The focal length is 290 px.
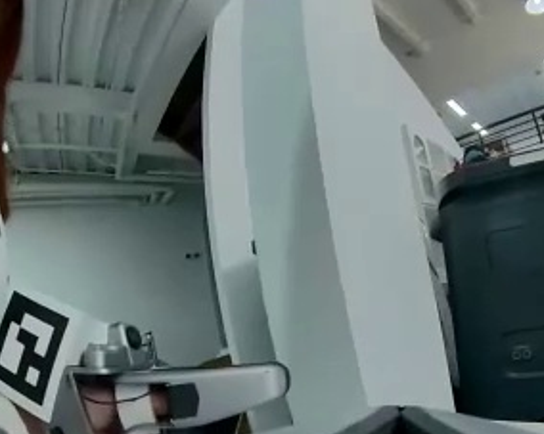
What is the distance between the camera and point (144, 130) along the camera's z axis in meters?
2.59

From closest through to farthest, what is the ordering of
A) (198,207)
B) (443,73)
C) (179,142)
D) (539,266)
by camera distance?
(539,266)
(179,142)
(198,207)
(443,73)

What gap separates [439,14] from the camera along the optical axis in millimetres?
4270

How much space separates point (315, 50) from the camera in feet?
1.49

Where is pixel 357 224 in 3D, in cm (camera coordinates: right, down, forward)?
(11.8, 1.0, 40.2)

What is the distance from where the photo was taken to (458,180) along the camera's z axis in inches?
22.39

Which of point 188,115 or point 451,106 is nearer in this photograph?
point 188,115

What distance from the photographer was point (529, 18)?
3269mm

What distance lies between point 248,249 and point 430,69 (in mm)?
5776

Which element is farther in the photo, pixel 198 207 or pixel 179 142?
pixel 198 207

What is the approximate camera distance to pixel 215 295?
3970 millimetres

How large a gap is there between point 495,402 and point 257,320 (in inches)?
38.61

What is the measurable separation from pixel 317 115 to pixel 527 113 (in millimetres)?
6501

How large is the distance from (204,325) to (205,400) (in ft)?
12.81

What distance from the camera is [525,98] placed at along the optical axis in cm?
420.8

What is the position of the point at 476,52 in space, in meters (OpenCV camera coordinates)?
(3.478, -3.365, 4.276)

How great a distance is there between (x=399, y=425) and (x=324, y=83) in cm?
46.5

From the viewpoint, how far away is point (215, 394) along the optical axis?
0.547 feet

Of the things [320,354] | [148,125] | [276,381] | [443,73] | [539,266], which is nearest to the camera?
[276,381]

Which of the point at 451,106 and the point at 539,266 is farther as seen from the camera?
the point at 451,106

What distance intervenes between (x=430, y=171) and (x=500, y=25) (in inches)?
176.07

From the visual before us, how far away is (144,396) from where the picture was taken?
163 mm

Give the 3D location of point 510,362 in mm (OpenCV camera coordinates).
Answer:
(529, 344, 458)
